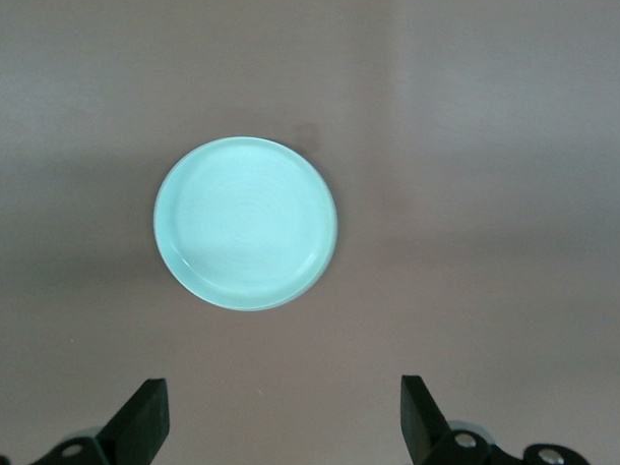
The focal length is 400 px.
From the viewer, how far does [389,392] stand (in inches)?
19.40

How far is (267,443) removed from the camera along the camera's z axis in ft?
1.627

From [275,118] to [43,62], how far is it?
0.223 metres

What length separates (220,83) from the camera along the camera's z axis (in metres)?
0.387

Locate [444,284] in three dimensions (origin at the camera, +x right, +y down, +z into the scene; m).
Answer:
(0.158, 0.061, 0.462)

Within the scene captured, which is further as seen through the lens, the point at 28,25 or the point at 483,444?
the point at 28,25

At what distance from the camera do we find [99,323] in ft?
1.435

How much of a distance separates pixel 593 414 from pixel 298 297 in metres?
0.443

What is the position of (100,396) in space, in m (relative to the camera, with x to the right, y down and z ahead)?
(-0.248, 0.193, 0.460)

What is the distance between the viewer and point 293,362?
0.470 metres

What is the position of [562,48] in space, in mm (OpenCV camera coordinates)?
(262, -191, 406)

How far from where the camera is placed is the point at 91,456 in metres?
0.101

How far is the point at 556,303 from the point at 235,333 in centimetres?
39.2

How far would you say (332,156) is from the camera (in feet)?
1.358

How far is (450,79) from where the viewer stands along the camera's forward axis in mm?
404

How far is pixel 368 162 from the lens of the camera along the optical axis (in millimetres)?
418

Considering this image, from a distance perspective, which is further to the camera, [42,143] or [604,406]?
[604,406]

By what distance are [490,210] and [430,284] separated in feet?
0.354

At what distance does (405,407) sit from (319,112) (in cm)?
31.9

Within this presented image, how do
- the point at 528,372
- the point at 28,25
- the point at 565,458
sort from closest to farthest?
the point at 565,458 → the point at 28,25 → the point at 528,372

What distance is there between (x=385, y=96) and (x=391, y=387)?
1.134 ft

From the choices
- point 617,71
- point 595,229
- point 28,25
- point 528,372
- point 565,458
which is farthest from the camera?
point 528,372

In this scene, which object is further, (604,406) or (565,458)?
(604,406)
